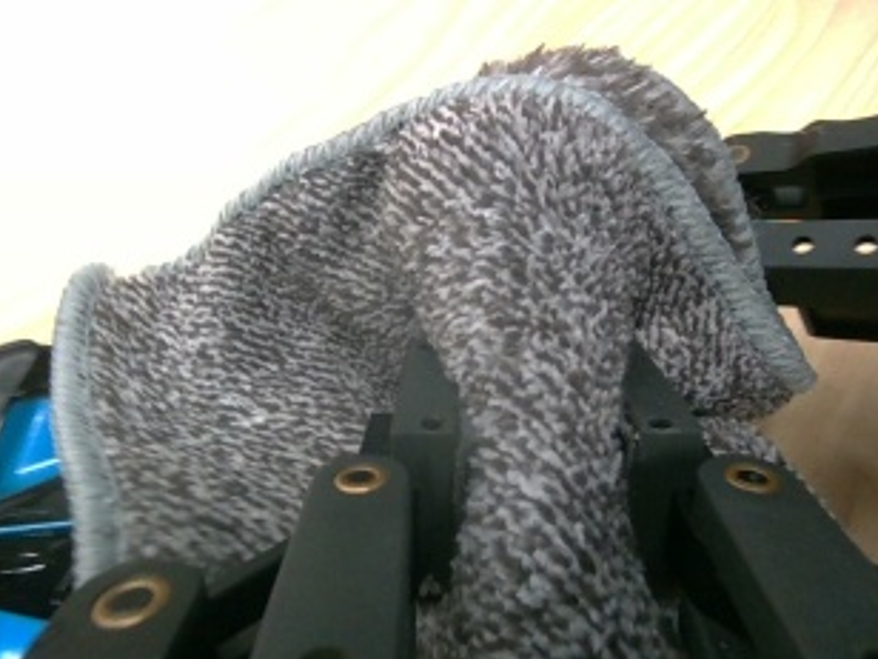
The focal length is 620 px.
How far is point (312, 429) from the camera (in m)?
0.097
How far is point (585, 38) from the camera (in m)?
0.237
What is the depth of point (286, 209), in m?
0.103
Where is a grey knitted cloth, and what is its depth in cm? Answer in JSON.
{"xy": [514, 223], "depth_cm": 8.1}
